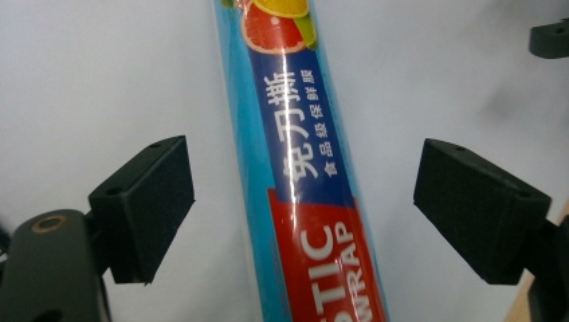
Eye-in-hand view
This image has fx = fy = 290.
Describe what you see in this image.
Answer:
A long, colorful package of plastic wrap with white lettering and citrus fruit pictures lies on a pale surface between two black gripper fingers.
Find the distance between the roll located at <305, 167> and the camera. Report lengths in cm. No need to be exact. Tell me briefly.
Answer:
Looks like 12 centimeters.
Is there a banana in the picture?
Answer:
No, there isn't.
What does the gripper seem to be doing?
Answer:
Getting ready to grasp the package
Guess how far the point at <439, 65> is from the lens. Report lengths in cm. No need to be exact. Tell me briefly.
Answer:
The depth is 20 centimeters.
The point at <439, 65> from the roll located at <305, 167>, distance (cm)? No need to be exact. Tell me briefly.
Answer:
About 15 centimeters.
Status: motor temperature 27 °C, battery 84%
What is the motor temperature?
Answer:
27 °C
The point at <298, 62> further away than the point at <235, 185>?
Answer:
no
